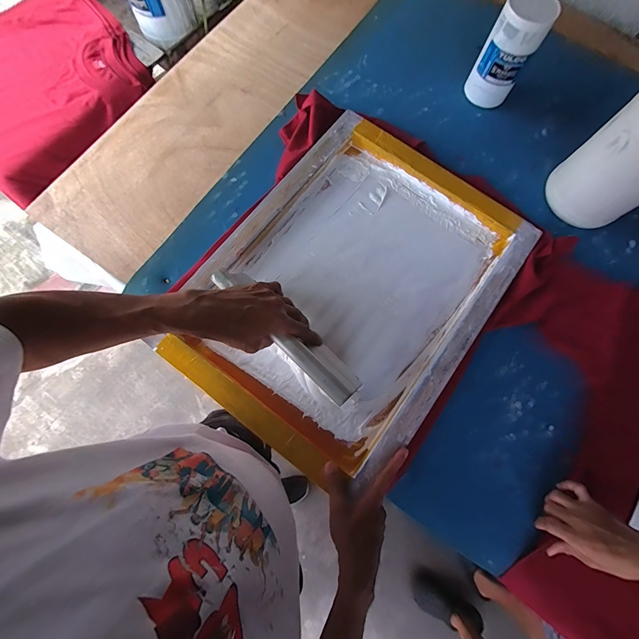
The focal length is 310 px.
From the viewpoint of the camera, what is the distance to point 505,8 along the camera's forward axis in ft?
1.914

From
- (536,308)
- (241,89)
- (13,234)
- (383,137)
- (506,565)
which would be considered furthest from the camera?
(13,234)

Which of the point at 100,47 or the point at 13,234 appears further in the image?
the point at 13,234

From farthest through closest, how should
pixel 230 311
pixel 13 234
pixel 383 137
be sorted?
pixel 13 234
pixel 383 137
pixel 230 311

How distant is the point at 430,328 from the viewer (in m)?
0.580

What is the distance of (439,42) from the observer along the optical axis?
75.8cm

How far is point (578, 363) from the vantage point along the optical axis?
576mm

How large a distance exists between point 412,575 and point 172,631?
144.0 cm

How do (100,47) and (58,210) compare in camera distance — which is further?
(100,47)

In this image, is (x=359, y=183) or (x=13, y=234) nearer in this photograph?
(x=359, y=183)

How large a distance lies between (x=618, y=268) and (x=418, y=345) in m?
0.461

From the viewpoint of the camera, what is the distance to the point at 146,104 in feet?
2.308

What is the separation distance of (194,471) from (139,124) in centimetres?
73.7

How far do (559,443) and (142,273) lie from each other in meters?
0.806

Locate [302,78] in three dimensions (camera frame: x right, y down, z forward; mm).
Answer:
(-39, -563, 734)

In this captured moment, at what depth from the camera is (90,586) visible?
182 millimetres

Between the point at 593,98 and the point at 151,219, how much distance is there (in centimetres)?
107.2

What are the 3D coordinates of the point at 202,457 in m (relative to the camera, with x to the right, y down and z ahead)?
(-0.134, 0.158, 0.360)

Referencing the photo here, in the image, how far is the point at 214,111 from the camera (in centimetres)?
70.6

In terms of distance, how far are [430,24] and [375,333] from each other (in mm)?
788

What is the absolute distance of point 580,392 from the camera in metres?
0.570

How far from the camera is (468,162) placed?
26.88 inches

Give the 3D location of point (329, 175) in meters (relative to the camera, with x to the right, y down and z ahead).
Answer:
(0.022, -0.300, 0.657)
